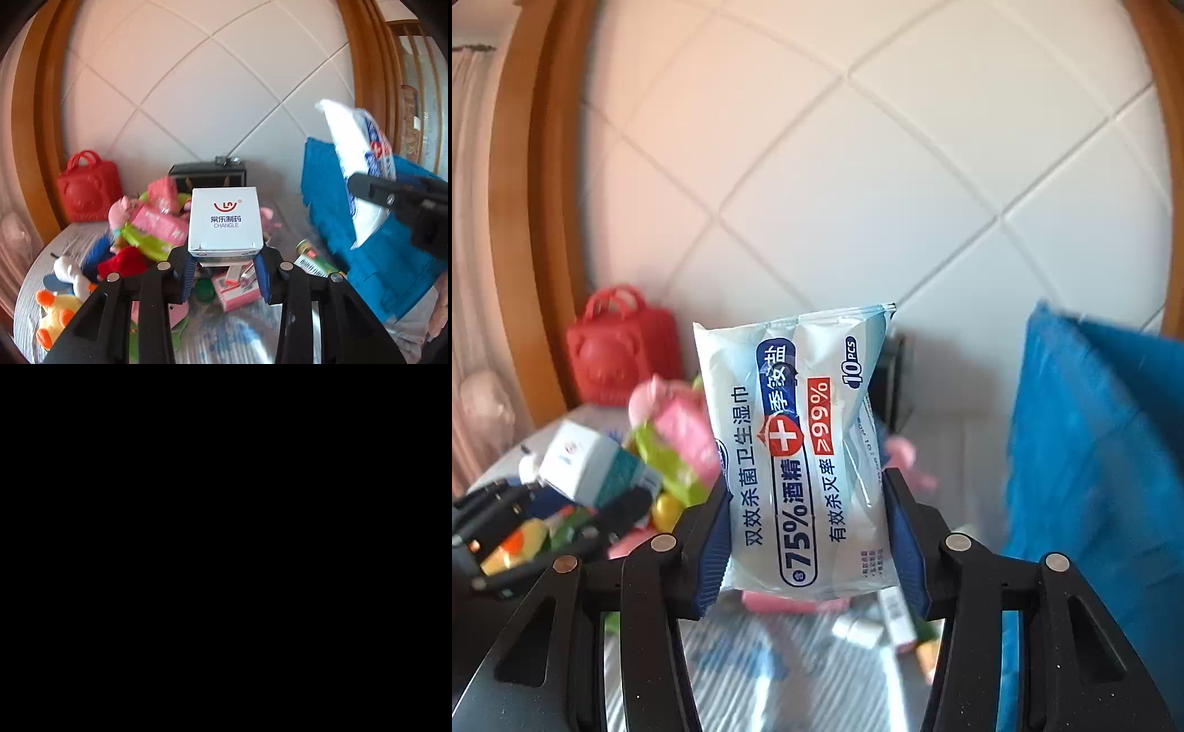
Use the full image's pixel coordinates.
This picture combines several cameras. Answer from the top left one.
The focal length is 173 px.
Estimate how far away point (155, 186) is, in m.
0.459
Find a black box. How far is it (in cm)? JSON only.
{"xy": [209, 173], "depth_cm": 57.6}
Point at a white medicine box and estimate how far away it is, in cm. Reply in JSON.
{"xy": [225, 221], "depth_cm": 8.5}
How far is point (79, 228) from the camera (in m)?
0.519
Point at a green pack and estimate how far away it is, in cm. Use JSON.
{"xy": [148, 240], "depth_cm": 31.5}
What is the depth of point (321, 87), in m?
0.606
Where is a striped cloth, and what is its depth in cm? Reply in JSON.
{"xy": [224, 336], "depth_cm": 23.6}
